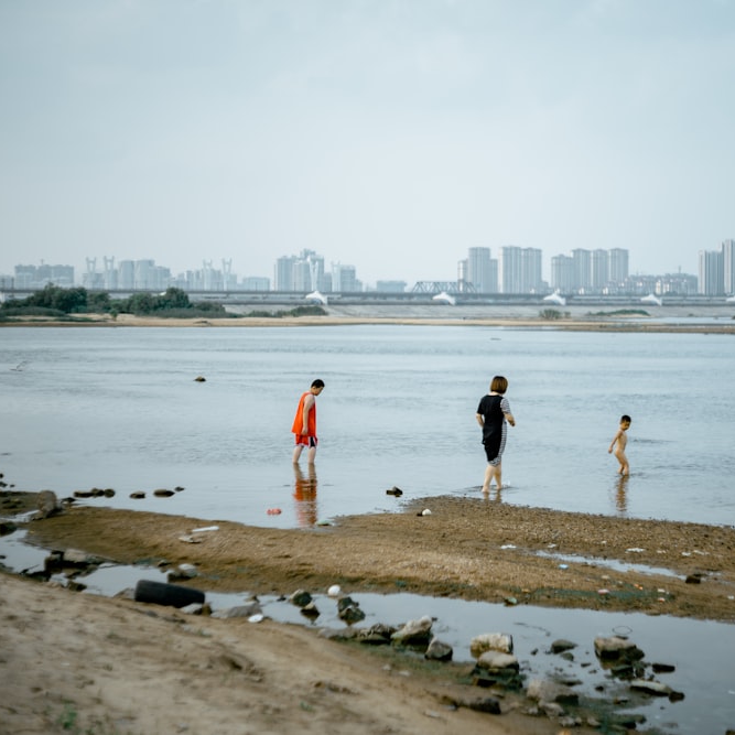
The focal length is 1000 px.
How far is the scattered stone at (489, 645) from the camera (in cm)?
842.2
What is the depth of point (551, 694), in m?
7.410
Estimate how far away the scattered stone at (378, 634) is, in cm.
860.9
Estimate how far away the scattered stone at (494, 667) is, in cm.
787.9
